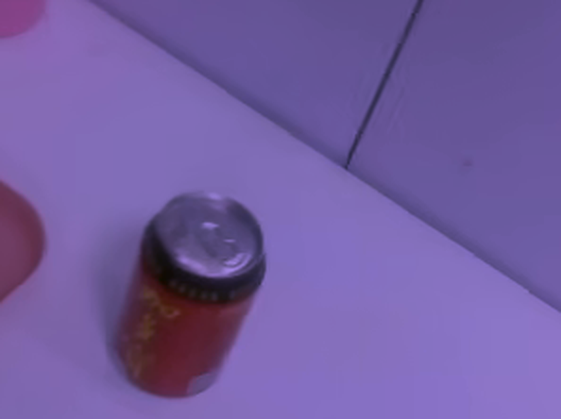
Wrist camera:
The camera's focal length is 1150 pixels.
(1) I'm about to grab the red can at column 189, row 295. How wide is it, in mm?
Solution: Approx. 60 mm.
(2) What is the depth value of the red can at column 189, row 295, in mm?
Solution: Approx. 557 mm.
